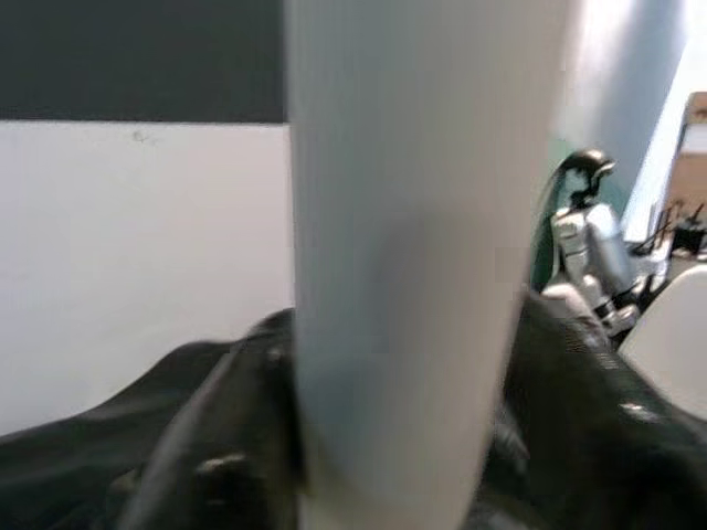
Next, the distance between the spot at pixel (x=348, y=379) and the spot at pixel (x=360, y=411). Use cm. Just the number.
0.5
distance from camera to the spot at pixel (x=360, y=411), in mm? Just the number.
63
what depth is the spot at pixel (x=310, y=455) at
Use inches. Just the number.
2.7
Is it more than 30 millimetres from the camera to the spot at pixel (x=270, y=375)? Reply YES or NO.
YES.
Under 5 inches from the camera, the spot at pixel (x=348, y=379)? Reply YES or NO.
YES.
